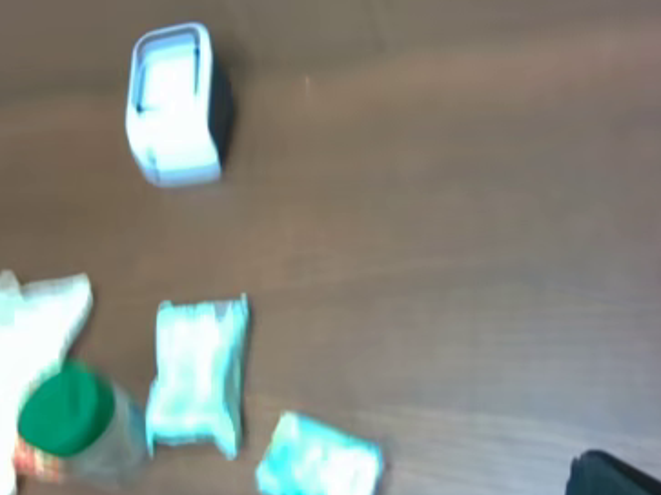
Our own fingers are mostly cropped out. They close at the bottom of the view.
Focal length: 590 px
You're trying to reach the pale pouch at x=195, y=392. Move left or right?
Left.
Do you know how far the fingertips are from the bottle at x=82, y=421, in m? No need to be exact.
0.34 metres.
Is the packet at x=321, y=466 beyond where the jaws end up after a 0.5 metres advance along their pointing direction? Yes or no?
No.
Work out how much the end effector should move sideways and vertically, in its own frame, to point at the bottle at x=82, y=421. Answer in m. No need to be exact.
0.14 metres to the left, 0.19 metres down.
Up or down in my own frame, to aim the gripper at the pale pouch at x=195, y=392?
Down.
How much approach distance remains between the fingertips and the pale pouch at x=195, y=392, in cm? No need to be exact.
29 centimetres.
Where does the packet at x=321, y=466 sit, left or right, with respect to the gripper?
Right.
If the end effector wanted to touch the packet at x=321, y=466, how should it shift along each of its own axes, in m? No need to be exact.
0.02 metres to the right, 0.20 metres down, 0.22 metres forward.
